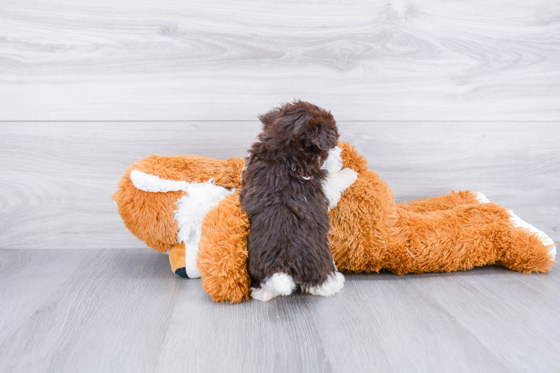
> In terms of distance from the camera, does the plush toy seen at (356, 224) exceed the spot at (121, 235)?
nope
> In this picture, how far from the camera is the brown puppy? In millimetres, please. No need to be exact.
620 mm
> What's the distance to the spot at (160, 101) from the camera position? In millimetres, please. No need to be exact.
803 mm
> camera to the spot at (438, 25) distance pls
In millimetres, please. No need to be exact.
813 mm
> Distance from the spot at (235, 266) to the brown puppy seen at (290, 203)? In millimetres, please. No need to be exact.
111 mm
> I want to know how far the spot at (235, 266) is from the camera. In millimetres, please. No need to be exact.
613 mm
